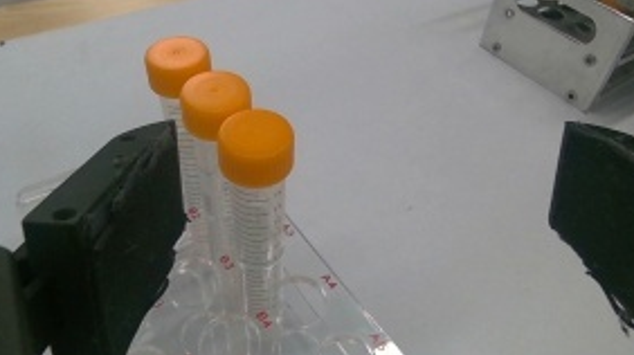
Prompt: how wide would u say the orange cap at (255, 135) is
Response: Roughly 0.8 inches.

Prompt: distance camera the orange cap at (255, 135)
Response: Roughly 5.1 inches.

